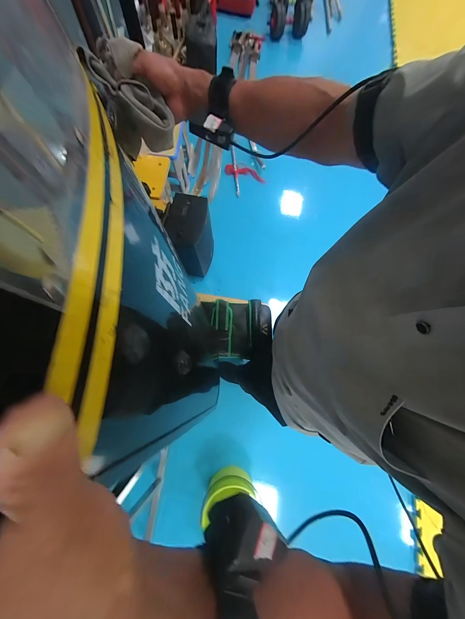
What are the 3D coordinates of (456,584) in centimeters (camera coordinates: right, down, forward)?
(14.2, 17.4, 13.5)

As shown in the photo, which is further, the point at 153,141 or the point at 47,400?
the point at 153,141

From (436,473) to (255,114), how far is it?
47.3 centimetres

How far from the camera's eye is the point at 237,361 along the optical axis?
0.746 metres

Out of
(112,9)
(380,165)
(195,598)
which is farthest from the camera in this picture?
(112,9)

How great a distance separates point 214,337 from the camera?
2.460ft

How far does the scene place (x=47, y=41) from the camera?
591mm

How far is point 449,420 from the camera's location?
0.143 metres

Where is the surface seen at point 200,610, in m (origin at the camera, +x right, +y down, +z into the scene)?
(-0.018, 0.168, 0.119)

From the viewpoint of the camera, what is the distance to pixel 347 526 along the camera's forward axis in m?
0.381

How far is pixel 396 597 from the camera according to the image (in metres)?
0.171

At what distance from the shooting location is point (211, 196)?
5.468 feet

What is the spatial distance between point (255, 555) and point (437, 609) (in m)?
0.159

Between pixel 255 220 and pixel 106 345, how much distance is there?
5.658ft

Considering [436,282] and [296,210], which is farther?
[296,210]

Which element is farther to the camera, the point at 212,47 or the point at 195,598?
the point at 212,47

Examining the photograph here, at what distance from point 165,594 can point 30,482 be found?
10.4 cm

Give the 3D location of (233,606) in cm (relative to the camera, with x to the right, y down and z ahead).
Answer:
(0.0, 18.3, 13.1)

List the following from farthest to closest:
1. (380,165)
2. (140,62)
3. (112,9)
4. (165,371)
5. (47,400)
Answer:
(112,9), (165,371), (140,62), (380,165), (47,400)

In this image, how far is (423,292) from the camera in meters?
0.174

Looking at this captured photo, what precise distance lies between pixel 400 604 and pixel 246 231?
1.778m

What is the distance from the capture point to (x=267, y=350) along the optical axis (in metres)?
0.756

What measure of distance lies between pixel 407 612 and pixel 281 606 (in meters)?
0.102
